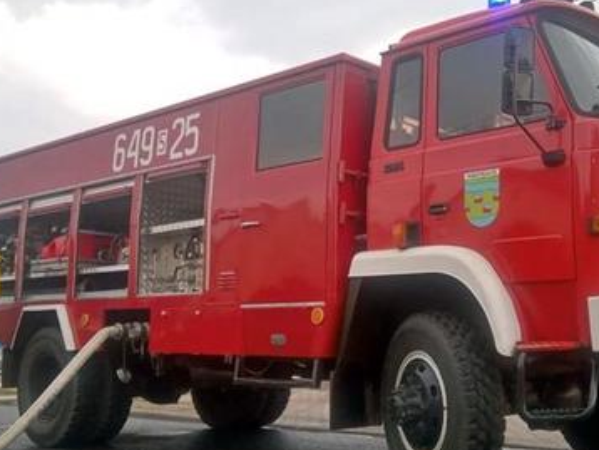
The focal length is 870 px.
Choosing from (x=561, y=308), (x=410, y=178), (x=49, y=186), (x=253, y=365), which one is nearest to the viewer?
(x=561, y=308)

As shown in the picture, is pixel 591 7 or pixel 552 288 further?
pixel 591 7

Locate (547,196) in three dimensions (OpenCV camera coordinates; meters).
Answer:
(1.40, -0.16, 4.82)

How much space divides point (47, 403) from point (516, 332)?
4308 mm

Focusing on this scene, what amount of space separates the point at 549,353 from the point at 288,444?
4.12 m

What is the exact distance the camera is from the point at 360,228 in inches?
236

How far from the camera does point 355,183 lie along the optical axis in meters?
6.05

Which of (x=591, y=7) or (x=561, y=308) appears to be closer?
(x=561, y=308)

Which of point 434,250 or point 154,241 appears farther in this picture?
point 154,241

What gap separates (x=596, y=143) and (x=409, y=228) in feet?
4.31

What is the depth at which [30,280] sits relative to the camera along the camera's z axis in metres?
8.86

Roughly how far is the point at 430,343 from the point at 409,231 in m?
0.73

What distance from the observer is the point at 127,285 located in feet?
25.2

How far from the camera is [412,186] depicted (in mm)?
5573

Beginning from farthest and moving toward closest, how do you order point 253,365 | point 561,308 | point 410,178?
point 253,365, point 410,178, point 561,308

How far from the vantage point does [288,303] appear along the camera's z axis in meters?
6.17

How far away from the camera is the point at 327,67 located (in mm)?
6215

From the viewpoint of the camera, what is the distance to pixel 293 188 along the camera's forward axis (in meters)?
6.26

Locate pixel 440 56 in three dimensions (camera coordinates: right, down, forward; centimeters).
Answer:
(92, -109, 562)

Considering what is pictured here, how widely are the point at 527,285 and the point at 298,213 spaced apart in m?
1.90

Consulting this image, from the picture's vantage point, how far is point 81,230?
27.3 feet

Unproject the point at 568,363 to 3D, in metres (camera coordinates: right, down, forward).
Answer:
(1.56, 0.81, 4.95)

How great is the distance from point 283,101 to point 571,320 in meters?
2.83
